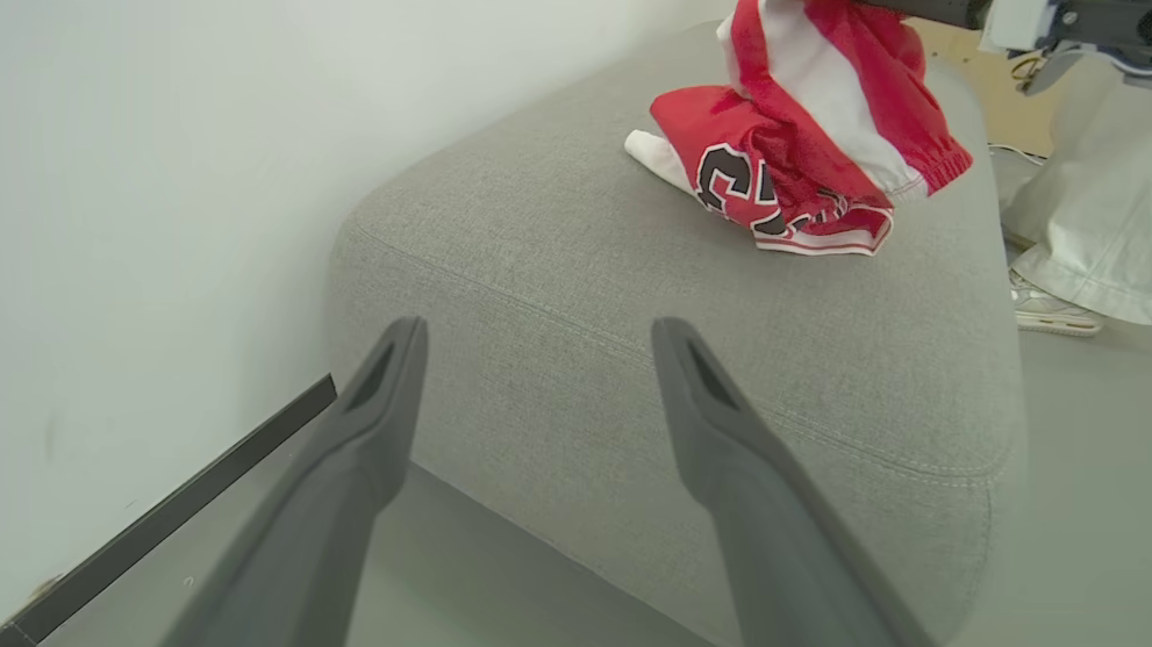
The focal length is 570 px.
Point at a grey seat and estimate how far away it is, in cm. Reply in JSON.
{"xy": [529, 242], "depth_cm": 42.0}
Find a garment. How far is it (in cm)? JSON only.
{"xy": [813, 143], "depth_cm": 33.0}
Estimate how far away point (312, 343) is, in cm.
64.9
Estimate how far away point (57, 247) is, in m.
0.39
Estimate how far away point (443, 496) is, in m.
0.62
